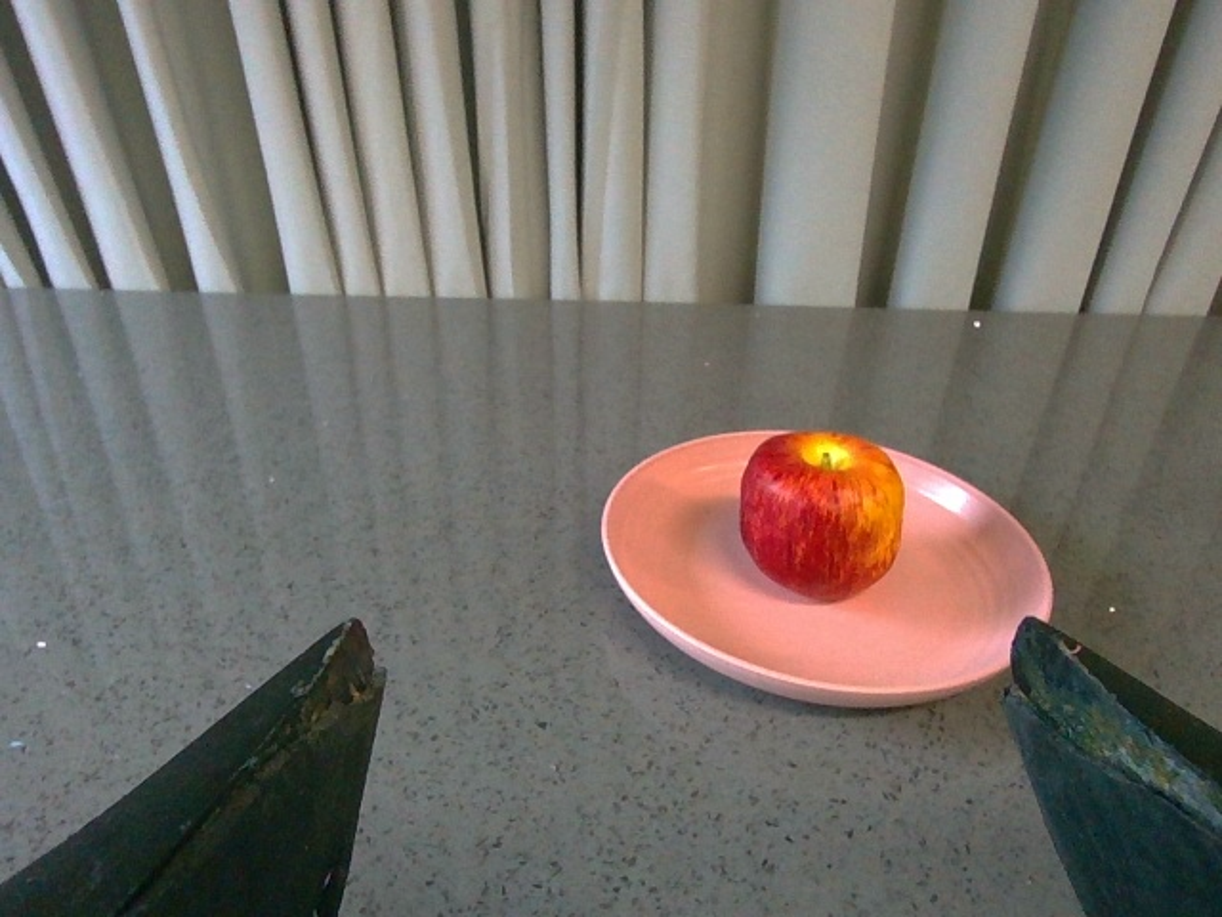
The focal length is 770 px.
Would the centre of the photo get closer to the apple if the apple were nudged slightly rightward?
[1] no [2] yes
1
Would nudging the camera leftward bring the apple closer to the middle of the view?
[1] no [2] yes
1
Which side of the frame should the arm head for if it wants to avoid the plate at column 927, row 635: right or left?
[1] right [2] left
2
